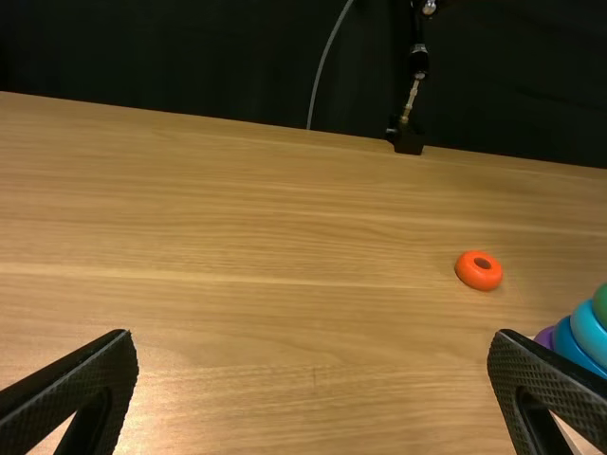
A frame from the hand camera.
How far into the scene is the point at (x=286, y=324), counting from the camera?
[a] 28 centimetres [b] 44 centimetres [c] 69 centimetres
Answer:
a
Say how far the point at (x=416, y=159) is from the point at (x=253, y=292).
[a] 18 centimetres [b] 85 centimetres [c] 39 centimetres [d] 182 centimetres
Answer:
c
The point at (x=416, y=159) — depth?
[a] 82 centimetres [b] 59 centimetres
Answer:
b
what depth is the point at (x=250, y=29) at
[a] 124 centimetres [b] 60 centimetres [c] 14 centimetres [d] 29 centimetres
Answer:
b
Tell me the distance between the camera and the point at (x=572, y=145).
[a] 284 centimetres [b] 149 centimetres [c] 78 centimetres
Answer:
c
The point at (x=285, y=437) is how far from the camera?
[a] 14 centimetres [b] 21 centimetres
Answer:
b
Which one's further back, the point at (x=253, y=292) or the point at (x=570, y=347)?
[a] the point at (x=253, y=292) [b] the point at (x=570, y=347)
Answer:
a
